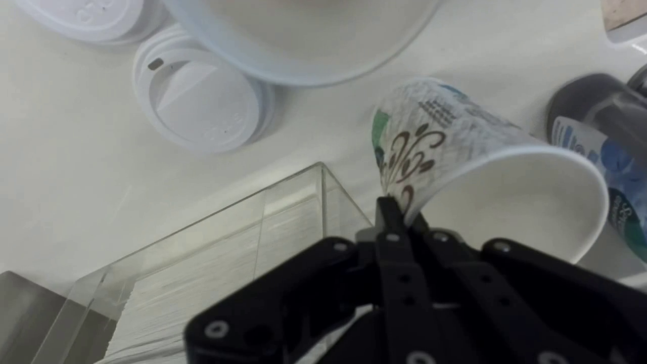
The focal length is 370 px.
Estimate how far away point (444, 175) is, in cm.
13.5
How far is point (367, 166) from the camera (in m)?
0.295
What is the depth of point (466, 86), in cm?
25.1
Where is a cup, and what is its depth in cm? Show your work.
Location: (495, 185)
Edge pixels: (373, 125), (593, 243)
Apparent span = √((593 - 373)² + (243 - 125)²) = 250 px
True span ≈ 12.1 cm
Distance from the camera = focal length · true span / apparent span = 370 · 12.1 / 250 = 17.9 cm
